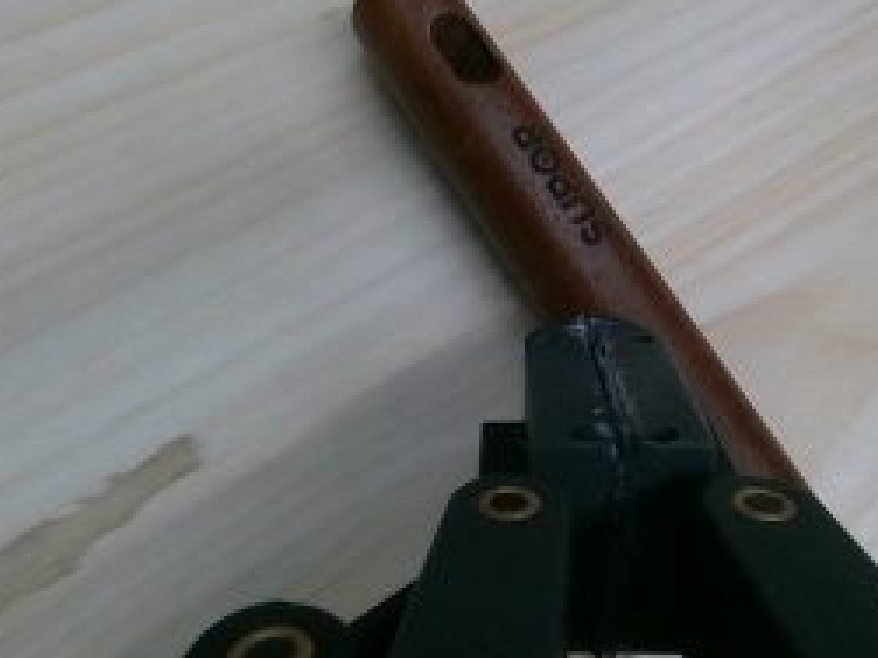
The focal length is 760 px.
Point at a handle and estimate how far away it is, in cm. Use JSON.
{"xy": [515, 159], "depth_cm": 9.7}
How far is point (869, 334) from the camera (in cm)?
13.1
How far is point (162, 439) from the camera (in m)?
0.111
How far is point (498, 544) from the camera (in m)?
0.065
